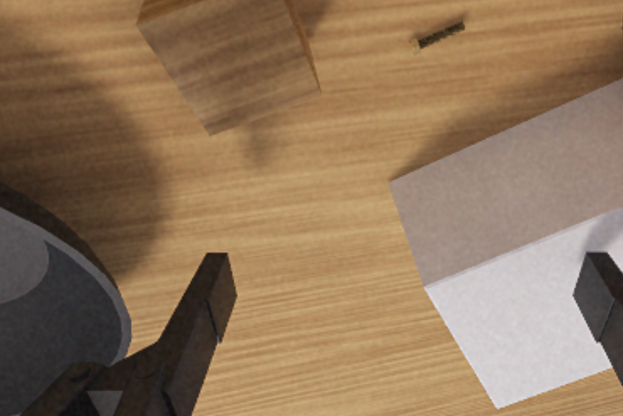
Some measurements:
Determine if the box at (561, 204) is positioned left of the end effector.
[A] No
[B] Yes
[A] No
What distance is the box at (561, 204) from the camera at?
[A] 3 inches
[B] 1 inch
[C] 6 inches
[C] 6 inches
Give me the fingertip distance to the cube at (229, 34).
[A] 3 inches
[B] 2 inches
[A] 3 inches
The spot at pixel (396, 388) vs the bolt, closer to tool tip?
[A] the bolt
[B] the spot at pixel (396, 388)
[A] the bolt
How far left/right must the TCP travel to sit in line with the spot at pixel (248, 354)?
[A] right by 3 inches
[B] left by 3 inches
[B] left by 3 inches
